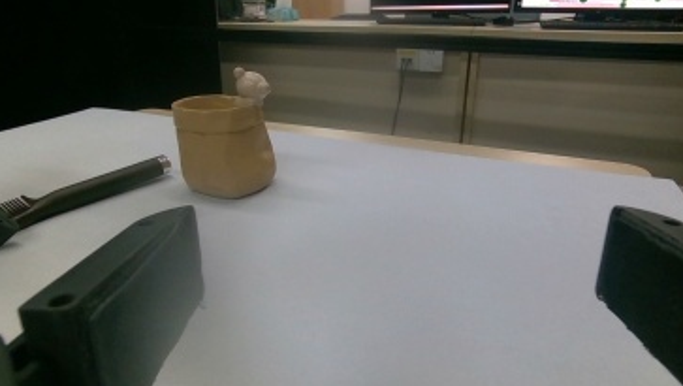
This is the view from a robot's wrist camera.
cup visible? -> yes
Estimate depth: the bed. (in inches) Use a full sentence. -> I can't answer that: there isn't a bed in the photo.
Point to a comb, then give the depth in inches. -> <95, 187>, 14.2 inches
